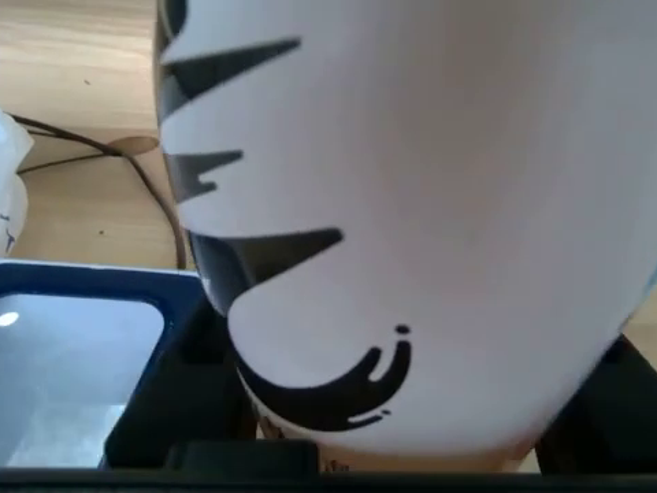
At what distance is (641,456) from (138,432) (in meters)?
0.07

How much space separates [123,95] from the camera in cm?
42.9

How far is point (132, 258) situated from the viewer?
0.930 ft

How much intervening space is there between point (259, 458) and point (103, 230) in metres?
0.29

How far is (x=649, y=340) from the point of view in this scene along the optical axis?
0.695 ft

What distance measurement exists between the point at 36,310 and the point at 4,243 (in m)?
0.14

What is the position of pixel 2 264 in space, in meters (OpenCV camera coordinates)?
(-0.110, 0.006, 0.159)

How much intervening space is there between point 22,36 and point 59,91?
0.05 m

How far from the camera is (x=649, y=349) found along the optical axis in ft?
0.68

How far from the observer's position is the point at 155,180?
0.37 metres

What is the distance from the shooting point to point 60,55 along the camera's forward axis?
416 millimetres

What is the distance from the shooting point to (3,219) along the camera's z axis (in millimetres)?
252

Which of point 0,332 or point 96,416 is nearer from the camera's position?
point 96,416

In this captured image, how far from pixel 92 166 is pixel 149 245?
148mm

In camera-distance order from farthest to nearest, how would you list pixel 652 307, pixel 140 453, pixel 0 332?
pixel 652 307 → pixel 0 332 → pixel 140 453

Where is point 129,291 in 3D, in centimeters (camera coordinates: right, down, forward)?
(-6.4, 1.4, 14.9)

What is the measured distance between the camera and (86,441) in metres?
0.12

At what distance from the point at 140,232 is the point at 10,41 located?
0.26m

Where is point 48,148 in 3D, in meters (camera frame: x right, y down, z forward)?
(-0.248, -0.087, 0.416)

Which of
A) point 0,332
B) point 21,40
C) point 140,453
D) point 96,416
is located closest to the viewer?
point 140,453

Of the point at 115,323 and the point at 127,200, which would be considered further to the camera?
the point at 127,200

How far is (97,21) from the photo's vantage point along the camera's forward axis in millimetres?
393

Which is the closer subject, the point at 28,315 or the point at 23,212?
the point at 28,315
